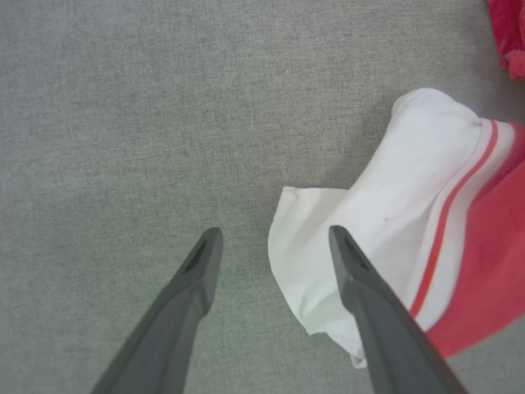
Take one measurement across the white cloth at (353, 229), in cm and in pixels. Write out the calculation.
True span ~ 13.3 cm
Edge pixels: (298, 319), (440, 92)
Apparent span = sqrt((440 - 298)**2 + (319 - 92)**2) = 268 px
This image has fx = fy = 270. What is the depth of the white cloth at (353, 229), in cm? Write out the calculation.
Depth = focal length * true span / apparent span = 270 * 13.3 / 268 = 13.4 cm
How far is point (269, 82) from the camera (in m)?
0.147
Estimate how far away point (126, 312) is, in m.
0.141
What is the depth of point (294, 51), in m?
0.148
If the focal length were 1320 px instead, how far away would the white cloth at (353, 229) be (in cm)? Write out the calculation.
Depth = focal length * true span / apparent span = 1320 * 13.3 / 268 = 65.5 cm
